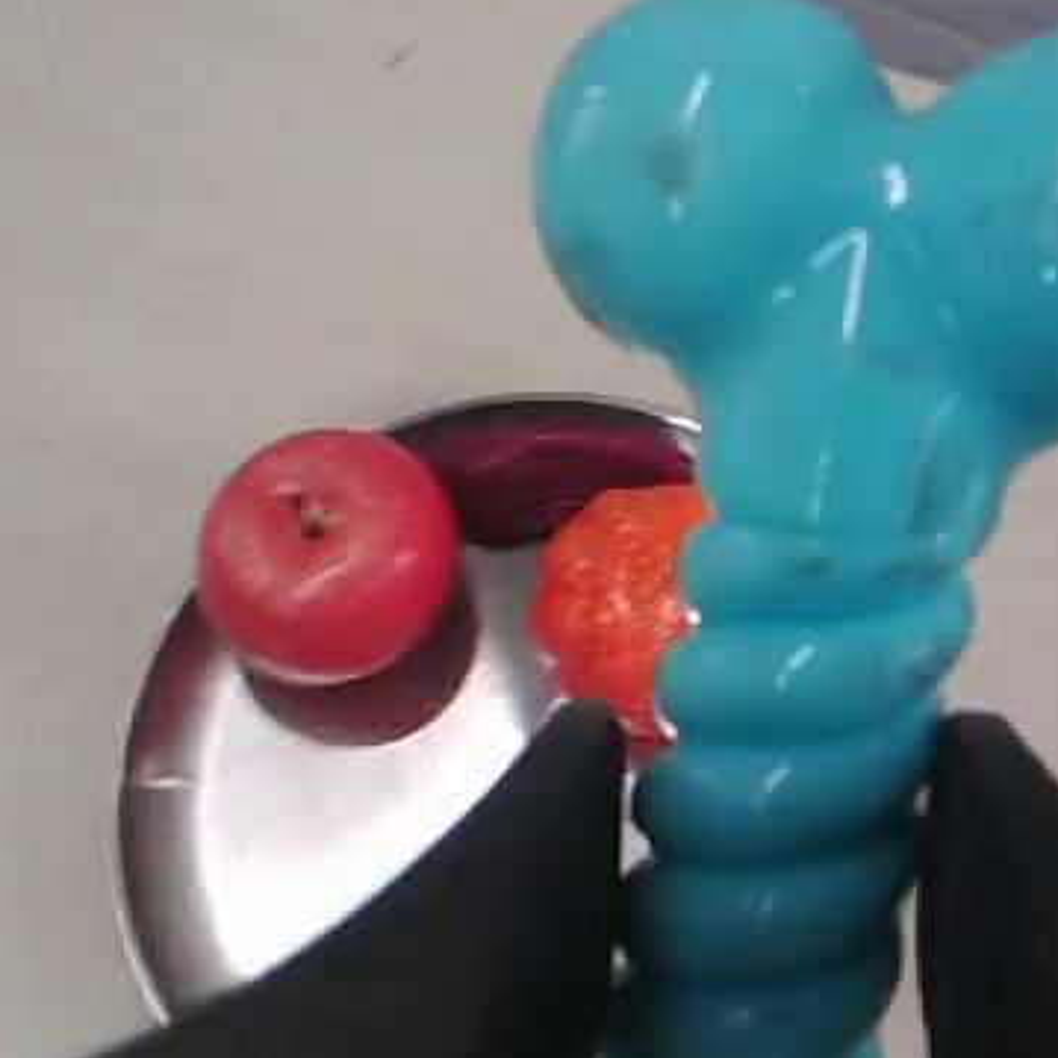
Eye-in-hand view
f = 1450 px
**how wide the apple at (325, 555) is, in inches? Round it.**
3

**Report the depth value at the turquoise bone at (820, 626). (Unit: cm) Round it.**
11

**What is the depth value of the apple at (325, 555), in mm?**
446

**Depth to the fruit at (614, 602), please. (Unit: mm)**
457

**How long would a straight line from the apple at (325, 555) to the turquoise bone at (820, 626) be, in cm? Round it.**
36

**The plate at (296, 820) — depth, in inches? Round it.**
19

